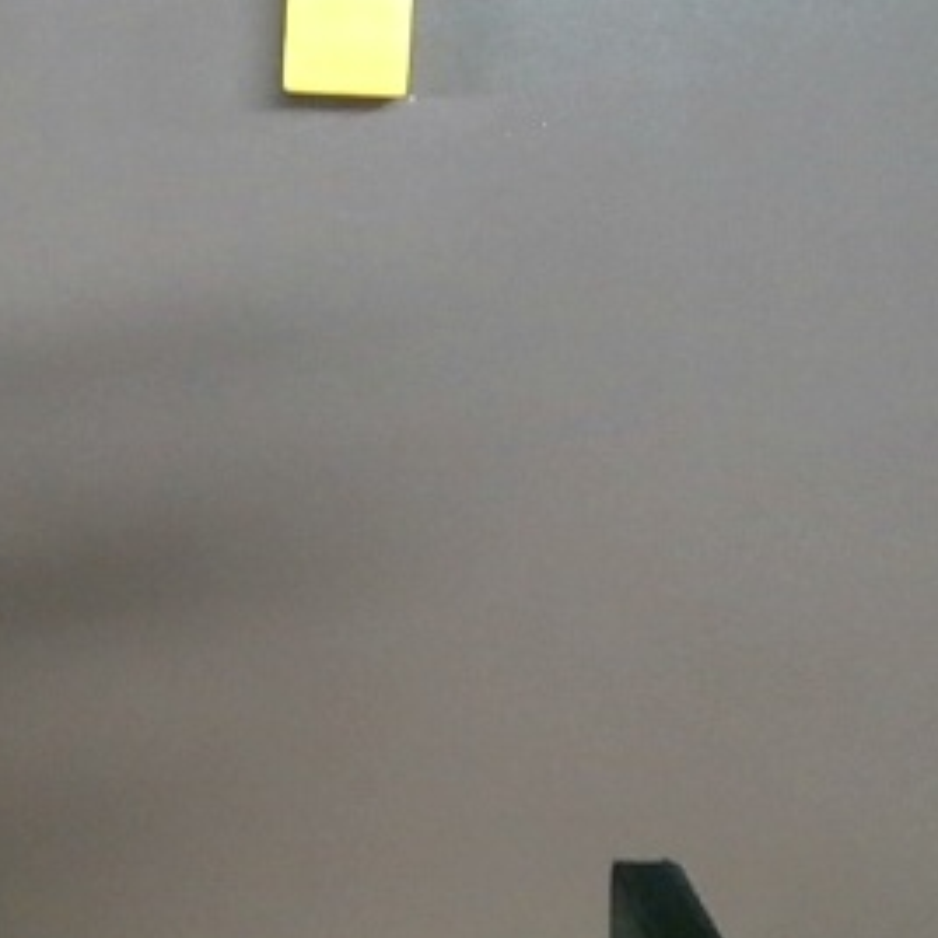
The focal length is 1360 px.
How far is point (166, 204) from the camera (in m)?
0.605
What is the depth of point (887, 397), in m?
0.615
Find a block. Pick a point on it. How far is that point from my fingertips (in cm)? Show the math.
Where the fingertips would meet: at (213, 887), depth ~ 16.4 cm
Block: at (348, 33), depth ~ 54.4 cm
Ahead = object depth - fingertip depth = 54.4 - 16.4 = 38.0 cm
Right of the fingertips ~ 2.9 cm
Down from the fingertips ~ -20.5 cm
Distance = sqrt(ahead**2 + right**2 + down**2) = sqrt(38.0**2 + 2.9**2 + (-20.5)**2) = 43.3 cm
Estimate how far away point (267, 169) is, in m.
0.601
